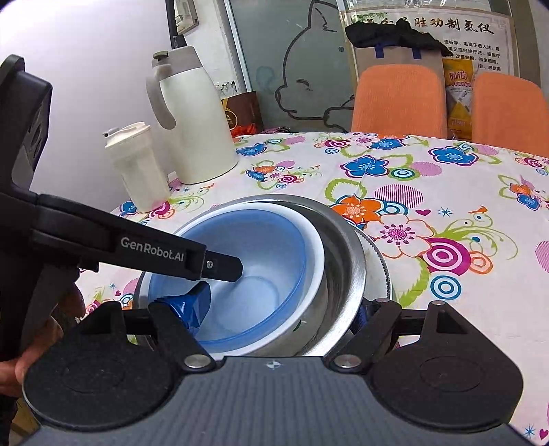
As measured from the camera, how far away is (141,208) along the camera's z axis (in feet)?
1.327

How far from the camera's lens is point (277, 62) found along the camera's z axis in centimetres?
143.3

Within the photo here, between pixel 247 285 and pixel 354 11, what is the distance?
1.475 meters

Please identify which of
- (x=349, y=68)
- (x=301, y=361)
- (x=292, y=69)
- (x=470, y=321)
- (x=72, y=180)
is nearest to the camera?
(x=301, y=361)

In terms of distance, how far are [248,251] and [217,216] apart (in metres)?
0.031

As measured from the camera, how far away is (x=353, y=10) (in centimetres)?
95.4

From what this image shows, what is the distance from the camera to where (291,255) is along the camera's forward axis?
149 mm

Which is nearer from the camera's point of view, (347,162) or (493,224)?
(493,224)

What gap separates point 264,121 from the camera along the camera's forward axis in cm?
175.9

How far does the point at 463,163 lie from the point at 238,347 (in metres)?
0.411

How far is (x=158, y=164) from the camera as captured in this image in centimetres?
39.6

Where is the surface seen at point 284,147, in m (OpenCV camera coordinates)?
(0.021, -0.162, 0.525)

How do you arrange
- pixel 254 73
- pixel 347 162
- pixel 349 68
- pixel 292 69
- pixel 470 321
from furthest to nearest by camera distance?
pixel 254 73, pixel 292 69, pixel 349 68, pixel 347 162, pixel 470 321

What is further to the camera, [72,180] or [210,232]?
[72,180]

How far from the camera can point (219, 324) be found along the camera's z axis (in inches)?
5.65

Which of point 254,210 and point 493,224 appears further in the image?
point 493,224

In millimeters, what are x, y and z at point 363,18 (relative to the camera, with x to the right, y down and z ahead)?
(464, -1081, 958)

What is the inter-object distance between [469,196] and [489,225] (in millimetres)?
61

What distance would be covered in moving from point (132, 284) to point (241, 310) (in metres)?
0.176

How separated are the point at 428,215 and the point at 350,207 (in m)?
0.091

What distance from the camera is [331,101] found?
142.1 centimetres

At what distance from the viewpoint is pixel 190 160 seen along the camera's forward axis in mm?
436

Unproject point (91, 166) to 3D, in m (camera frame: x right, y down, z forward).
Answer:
(-0.450, -0.143, 0.500)
